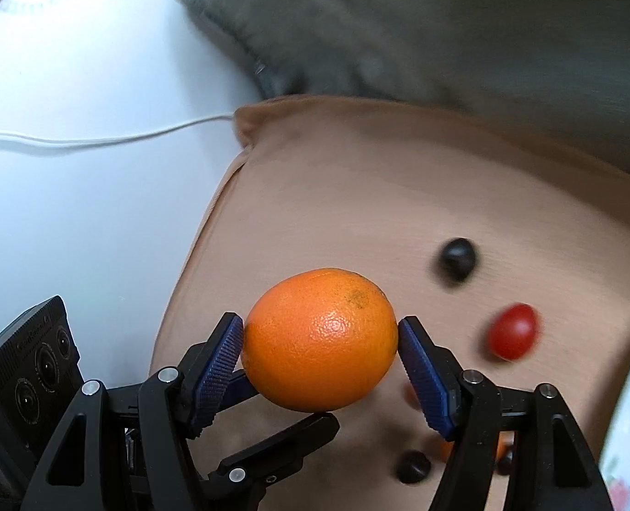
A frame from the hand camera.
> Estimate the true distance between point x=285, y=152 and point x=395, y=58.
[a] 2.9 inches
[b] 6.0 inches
[b]
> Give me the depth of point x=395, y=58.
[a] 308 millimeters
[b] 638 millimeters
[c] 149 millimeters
[c]
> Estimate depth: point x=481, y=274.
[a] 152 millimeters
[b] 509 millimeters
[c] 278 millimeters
[a]
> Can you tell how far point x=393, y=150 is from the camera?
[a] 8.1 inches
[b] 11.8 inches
[a]
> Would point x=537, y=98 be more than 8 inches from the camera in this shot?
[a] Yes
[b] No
[b]
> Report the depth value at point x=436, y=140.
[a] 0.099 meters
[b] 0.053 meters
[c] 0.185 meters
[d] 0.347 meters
[c]
